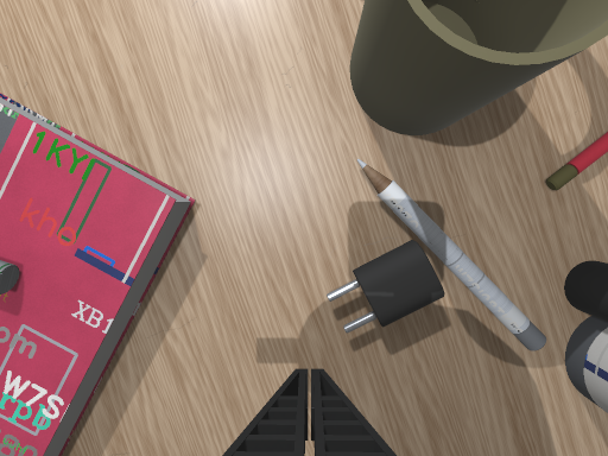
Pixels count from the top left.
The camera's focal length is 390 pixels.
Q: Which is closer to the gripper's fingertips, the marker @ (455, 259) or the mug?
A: the mug
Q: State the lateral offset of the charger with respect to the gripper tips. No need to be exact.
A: right by 41 millimetres
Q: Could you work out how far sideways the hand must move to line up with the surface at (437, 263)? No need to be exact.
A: right by 70 millimetres
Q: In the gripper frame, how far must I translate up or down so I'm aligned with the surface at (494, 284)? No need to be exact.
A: up by 7 millimetres
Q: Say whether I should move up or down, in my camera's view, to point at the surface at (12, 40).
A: up
